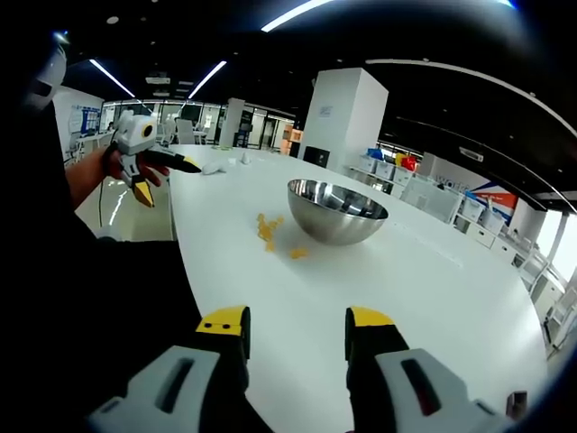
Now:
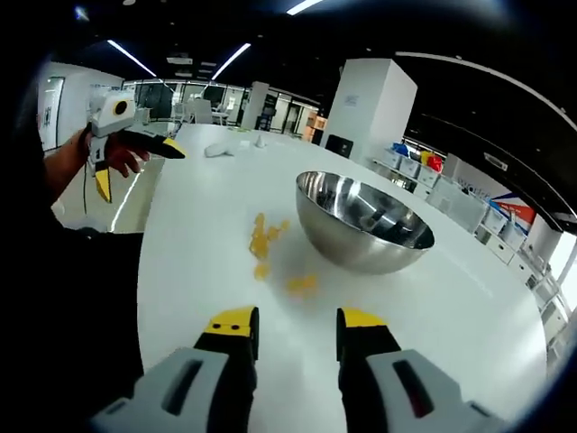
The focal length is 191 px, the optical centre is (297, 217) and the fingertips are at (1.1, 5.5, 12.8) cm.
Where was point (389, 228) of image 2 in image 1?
[356, 213]
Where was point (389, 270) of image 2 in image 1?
[357, 240]
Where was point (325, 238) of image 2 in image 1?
[313, 223]
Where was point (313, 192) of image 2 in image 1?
[298, 192]
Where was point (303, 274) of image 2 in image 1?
[299, 248]
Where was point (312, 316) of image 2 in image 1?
[311, 276]
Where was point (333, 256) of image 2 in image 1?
[319, 236]
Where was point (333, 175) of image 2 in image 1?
[312, 181]
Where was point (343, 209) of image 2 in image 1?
[323, 203]
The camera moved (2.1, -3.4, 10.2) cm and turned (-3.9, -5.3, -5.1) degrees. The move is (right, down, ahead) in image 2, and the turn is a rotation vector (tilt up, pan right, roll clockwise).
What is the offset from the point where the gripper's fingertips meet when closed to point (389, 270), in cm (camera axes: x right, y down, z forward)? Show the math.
In image 1: (357, 240)
Lens distortion: too large to triangulate
Estimated depth ≈ 18.4 cm
Right of the camera ≈ 10.1 cm
Down from the camera ≈ 5.7 cm
Offset = (right, down, depth) - fingertips = (10.1, 5.7, 18.4) - (1.1, 5.5, 12.8) = (9.0, 0.2, 5.6) cm
Between the fingers? no
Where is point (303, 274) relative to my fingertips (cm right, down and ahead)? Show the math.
In image 1: (299, 248)
Lens distortion: small
With the camera's turn undone = (299, 248) rotated by (3.9, 5.3, 5.1) degrees = (314, 236)
Disparity in y = 236 - 274 = -38 px
Pixels from centre = 236 - 217 = 19 px
Depth = (focal length · move down - pixels from centre · move ahead) / disparity = (191 · (-3.4) - 19 · 10.2) / (-38) = (-649.4 - 193.8) / (-38) = -843.2 / (-38) = 22.2 cm
Right of the camera ≈ 0.8 cm
Down from the camera ≈ 6.9 cm
Offset = (right, down, depth) - fingertips = (0.8, 6.9, 22.2) - (1.1, 5.5, 12.8) = (-0.3, 1.4, 9.4) cm
Between the fingers? no
